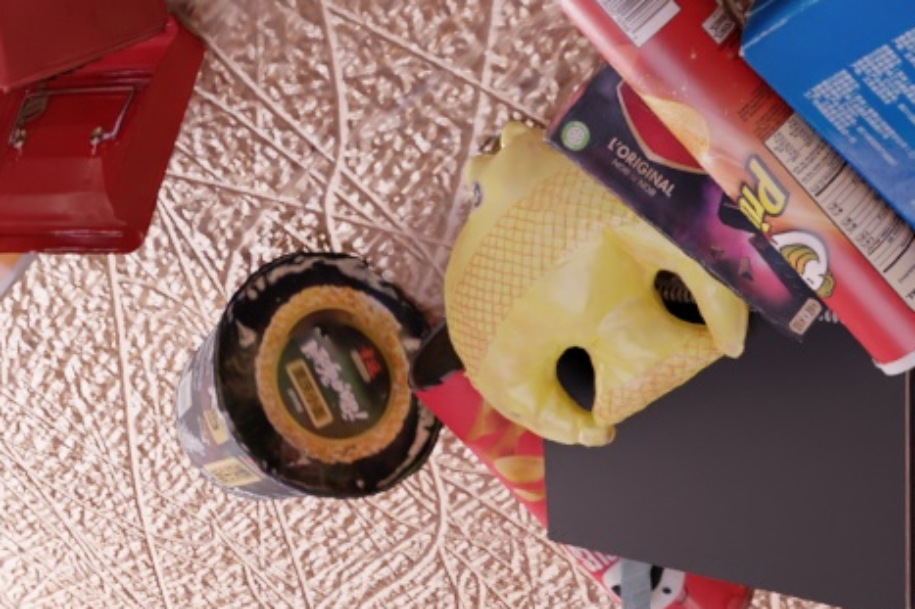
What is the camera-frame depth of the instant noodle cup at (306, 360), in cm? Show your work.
Edge pixels: (177, 421), (439, 423)
True span across the view ~ 14.6 cm
Span in the image = sqrt((439 - 177)**2 + (423 - 421)**2) = 262 px
Focal length ~ 1800 px
Depth = focal length * true span / span in the image = 1800 * 14.6 / 262 = 100.3 cm
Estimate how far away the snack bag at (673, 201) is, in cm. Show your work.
Edge pixels: (574, 97), (808, 331)
True span across the view ~ 14.6 cm
Span in the image = sqrt((808 - 574)**2 + (331 - 97)**2) = 331 px
Depth = focal length * true span / span in the image = 1800 * 14.6 / 331 = 79.4 cm
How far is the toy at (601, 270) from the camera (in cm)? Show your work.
Edge pixels: (487, 147), (736, 358)
True span across the view ~ 15.6 cm
Span in the image = sqrt((736 - 487)**2 + (358 - 147)**2) = 326 px
Depth = focal length * true span / span in the image = 1800 * 15.6 / 326 = 86.1 cm
